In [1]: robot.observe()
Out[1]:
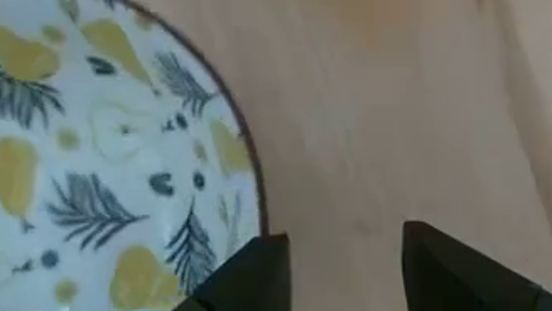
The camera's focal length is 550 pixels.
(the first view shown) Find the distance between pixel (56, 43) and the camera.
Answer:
Maybe 146 mm.
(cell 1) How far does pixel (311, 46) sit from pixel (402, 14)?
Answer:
approx 32 mm
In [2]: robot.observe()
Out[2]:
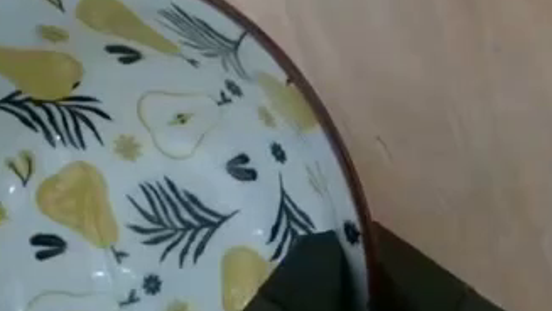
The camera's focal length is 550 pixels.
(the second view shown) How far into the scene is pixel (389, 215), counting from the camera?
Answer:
Somewhere near 142 mm.
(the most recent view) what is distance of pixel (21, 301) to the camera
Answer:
Roughly 133 mm from the viewpoint.
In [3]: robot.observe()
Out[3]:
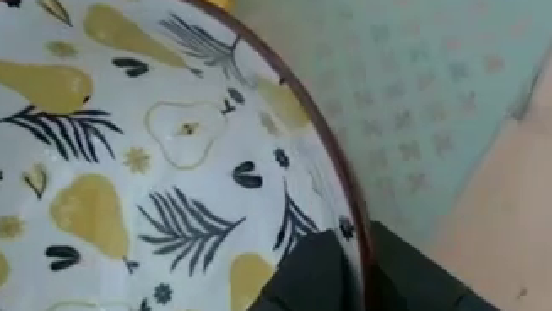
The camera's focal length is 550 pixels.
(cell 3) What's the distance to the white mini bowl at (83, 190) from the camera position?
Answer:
Estimated at 152 mm.
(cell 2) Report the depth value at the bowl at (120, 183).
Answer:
The depth is 131 mm.
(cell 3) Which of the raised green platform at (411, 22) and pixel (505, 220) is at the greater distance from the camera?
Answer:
Farther: pixel (505, 220)
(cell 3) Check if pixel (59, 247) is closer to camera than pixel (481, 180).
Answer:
yep
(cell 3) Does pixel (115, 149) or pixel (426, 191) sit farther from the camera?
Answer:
That would be pixel (426, 191).
